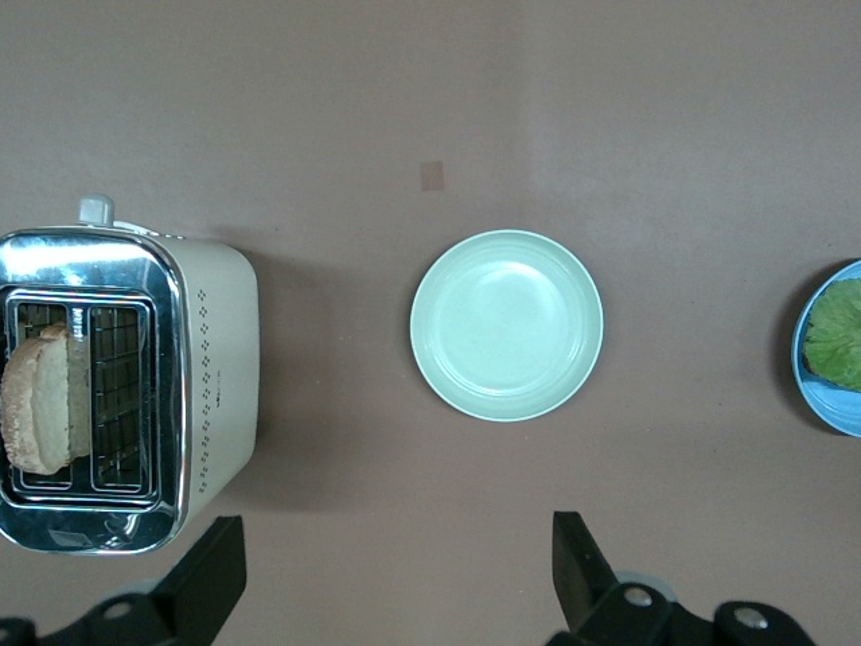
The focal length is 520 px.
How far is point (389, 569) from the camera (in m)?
0.591
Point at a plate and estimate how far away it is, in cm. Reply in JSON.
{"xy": [506, 319], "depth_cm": 55.2}
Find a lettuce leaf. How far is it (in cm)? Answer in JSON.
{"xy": [832, 339], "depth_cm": 53.1}
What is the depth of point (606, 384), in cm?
56.8
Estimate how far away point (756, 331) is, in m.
0.563
